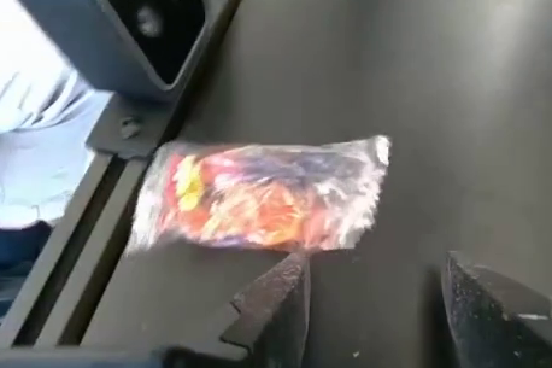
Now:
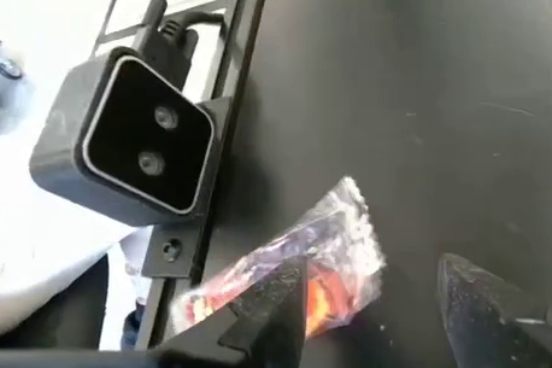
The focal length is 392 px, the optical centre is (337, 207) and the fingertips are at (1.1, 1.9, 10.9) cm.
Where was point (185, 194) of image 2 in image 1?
[170, 69]
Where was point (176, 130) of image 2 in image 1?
[178, 1]
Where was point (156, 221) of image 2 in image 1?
[123, 88]
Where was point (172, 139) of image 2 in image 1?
[172, 9]
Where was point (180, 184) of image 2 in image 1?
[169, 56]
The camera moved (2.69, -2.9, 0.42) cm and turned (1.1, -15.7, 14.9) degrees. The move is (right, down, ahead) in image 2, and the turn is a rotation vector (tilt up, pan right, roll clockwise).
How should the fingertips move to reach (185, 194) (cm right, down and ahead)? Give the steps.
Same point in image 1: (170, 69)
Lens distortion: small
With the camera's turn undone = (170, 69) rotated by (-1.1, 15.7, -14.9) degrees = (260, 118)
Shift in y = 118 − 194 = -76 px
Pixels from centre = 118 − 207 = -89 px
Depth = (focal length × move down − pixels from centre × move ahead) / shift = (392 × (-2.9) − (-89) × 0.42) / (-76) = (-1136.8 − (-37.38)) / (-76) = -1099.42 / (-76) = 14.5 cm
Right of the camera = (x − centre x) × depth / focal length = (185 − 337) × 14.5 / 392 = -5.6 cm
Down from the camera = (y − centre y) × depth / focal length = (194 − 207) × 14.5 / 392 = -0.5 cm
From the fingertips = (right, down, depth) − fingertips = (-5.6, -0.5, 14.5) − (1.1, 1.9, 10.9) = (-6.7, -2.4, 3.6) cm
Would the fingertips close on that exact spot? no
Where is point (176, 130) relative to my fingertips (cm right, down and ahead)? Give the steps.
Same point in image 1: (178, 1)
Lens distortion: small
With the camera's turn undone = (178, 1) rotated by (-1.1, 15.7, -14.9) degrees = (252, 57)
Shift in x = 252 − 176 = 76 px
Pixels from centre = 252 − 337 = -85 px
Depth = (focal length × move right − pixels from centre × move ahead) / shift = (392 × 2.69 − (-85) × 0.42) / 76 = (1054.48 − (-35.7)) / 76 = 1090.18 / 76 = 14.3 cm
Right of the camera = (x − centre x) × depth / focal length = (176 − 337) × 14.3 / 392 = -5.9 cm
Down from the camera = (y − centre y) × depth / focal length = (130 − 207) × 14.3 / 392 = -2.8 cm
From the fingertips = (right, down, depth) − fingertips = (-5.9, -2.8, 14.3) − (1.1, 1.9, 10.9) = (-7.0, -4.7, 3.4) cm
Would the fingertips close on that exact spot? no
